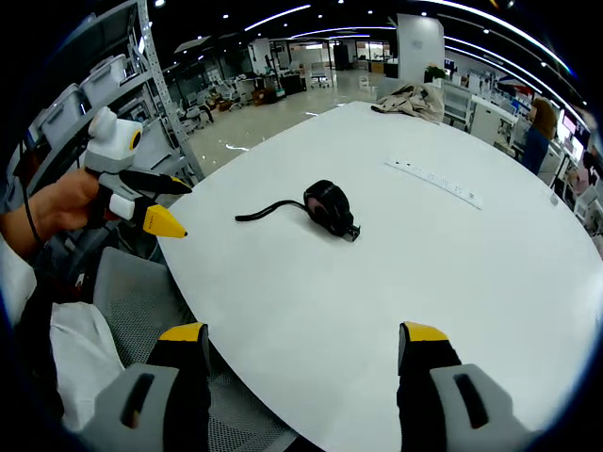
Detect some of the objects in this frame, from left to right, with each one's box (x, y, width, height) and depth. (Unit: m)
1. black tape measure: [235, 180, 125, 61]; 0.321 m
2. cardboard box: [253, 89, 13, 17]; 3.864 m
3. beige cloth: [371, 84, 73, 38]; 0.768 m
4. white ruler: [385, 160, 97, 50]; 0.384 m

